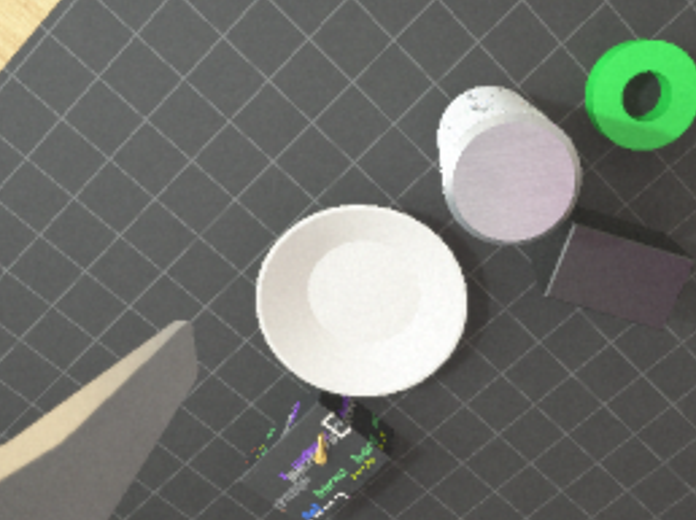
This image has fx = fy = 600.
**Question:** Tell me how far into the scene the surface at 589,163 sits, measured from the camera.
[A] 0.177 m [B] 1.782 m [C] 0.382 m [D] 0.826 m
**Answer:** [C]

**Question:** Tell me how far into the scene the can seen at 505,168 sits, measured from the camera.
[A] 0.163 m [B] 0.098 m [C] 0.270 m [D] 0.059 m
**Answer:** [C]

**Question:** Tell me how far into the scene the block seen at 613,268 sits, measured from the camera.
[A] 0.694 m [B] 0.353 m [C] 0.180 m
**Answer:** [B]

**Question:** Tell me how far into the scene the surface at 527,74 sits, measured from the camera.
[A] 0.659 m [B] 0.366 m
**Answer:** [B]

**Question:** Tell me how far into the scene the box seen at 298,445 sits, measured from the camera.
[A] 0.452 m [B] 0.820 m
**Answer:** [A]

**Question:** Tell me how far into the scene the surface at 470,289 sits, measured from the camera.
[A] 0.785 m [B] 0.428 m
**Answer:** [B]

